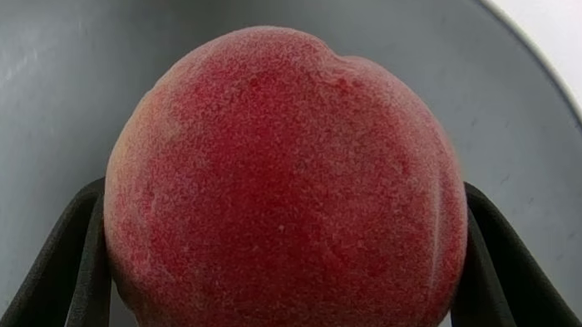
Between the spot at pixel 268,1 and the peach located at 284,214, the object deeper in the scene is the spot at pixel 268,1.
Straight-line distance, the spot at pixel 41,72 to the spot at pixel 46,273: 95 mm.
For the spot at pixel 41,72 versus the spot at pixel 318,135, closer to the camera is the spot at pixel 318,135.
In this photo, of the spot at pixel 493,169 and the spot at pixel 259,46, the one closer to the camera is the spot at pixel 259,46.
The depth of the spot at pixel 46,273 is 96 mm.
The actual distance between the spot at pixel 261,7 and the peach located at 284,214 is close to 110 mm.
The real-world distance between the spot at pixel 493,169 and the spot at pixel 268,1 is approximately 90 mm.
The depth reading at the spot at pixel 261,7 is 184 mm.
